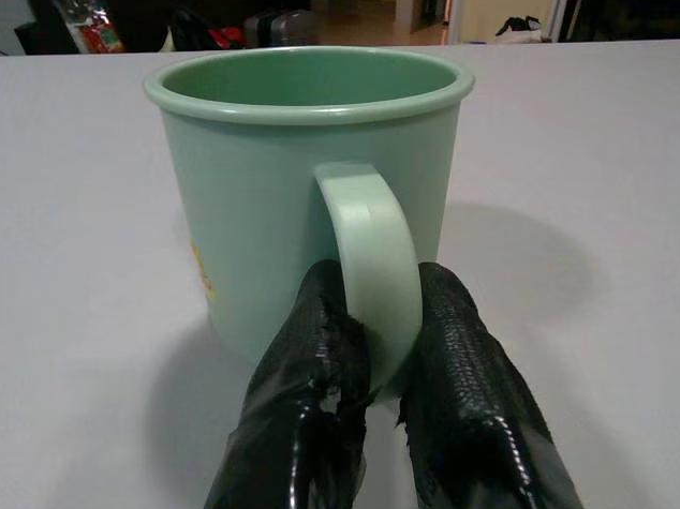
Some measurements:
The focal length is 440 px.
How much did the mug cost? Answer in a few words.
Can't tell from the photo
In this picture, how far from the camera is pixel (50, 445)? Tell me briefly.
Pixel (50, 445) has a depth from the camera of 4.9 in.
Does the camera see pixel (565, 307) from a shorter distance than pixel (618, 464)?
Nope.
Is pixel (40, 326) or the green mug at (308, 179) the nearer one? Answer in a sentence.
Of pixel (40, 326) and the green mug at (308, 179), the shallower in depth is the green mug at (308, 179).
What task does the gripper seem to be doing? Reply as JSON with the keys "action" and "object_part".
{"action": "gripping a mug", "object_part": "handle"}
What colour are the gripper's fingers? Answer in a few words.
Black
